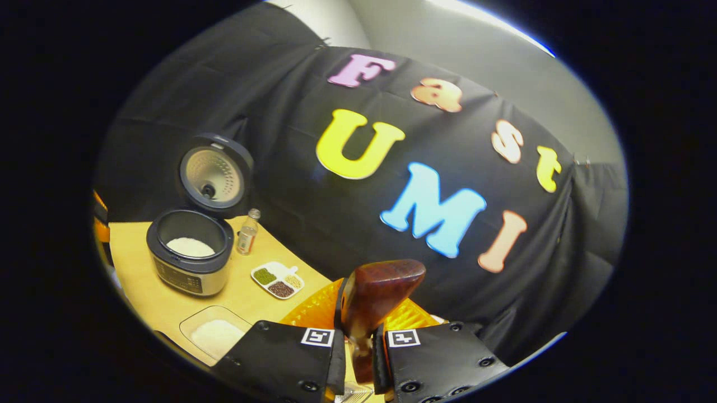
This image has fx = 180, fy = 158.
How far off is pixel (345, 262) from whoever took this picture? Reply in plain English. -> Roughly 0.696 m.
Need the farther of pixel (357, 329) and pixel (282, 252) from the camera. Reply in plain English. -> Pixel (282, 252).
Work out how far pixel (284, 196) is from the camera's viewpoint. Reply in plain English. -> 0.752 m or so.
